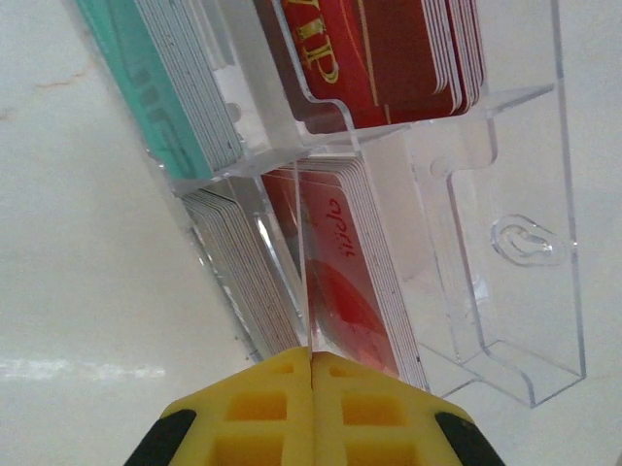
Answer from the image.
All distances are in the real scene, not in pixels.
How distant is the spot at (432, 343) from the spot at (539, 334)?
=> About 9.6cm.
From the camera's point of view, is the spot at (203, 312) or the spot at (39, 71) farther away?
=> The spot at (203, 312).
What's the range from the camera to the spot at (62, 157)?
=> About 14.2cm.
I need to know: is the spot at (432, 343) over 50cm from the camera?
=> No.
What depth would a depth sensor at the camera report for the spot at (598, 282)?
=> About 28.2cm.
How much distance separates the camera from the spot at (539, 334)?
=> About 27.3cm.
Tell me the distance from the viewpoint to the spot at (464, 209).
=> About 21.8cm.
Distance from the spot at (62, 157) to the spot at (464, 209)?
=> About 19.7cm.
